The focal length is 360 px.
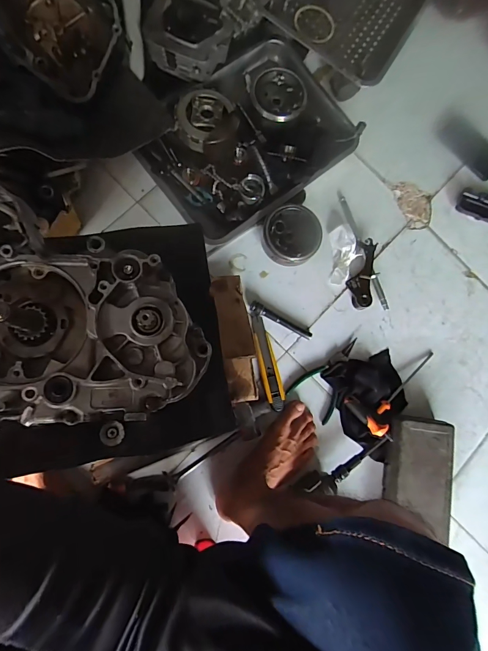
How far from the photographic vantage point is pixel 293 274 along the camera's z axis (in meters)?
0.696

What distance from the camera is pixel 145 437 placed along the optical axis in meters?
0.432

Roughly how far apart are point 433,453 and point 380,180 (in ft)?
1.775

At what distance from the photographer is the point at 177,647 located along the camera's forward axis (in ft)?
0.694

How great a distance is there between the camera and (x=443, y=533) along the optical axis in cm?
61.2

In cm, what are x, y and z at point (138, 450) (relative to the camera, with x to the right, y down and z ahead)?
(-12.8, 15.2, 43.6)

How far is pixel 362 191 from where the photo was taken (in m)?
0.732

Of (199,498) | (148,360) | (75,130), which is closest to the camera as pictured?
(148,360)

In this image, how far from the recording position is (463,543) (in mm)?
682

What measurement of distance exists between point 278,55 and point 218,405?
0.706 metres

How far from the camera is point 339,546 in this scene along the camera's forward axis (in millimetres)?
228

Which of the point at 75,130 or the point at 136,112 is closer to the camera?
the point at 75,130

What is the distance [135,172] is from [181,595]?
66.3 cm

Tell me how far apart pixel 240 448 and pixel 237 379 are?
0.417ft

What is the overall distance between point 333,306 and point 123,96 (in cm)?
55.3

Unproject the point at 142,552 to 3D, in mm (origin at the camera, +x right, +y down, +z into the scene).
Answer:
(-69, 154, 243)

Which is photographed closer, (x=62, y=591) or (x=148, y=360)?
(x=62, y=591)

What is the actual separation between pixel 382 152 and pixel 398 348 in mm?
409

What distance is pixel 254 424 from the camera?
0.616m

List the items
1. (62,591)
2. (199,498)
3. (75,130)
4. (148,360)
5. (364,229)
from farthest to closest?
(364,229)
(199,498)
(75,130)
(148,360)
(62,591)

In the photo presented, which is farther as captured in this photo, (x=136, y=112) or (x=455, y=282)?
(x=455, y=282)

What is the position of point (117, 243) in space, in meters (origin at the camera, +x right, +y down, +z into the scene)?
(-0.168, -0.108, 0.475)

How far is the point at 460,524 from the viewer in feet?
2.215
